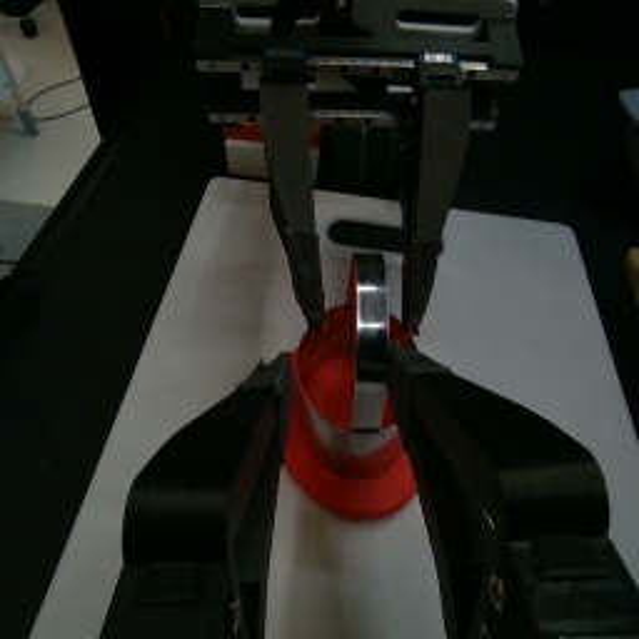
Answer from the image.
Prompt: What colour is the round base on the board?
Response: Red.

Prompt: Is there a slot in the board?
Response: Yes, near its far edge.

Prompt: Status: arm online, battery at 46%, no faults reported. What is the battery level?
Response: 46%.

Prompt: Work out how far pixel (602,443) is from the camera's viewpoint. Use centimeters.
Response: 20.8 cm

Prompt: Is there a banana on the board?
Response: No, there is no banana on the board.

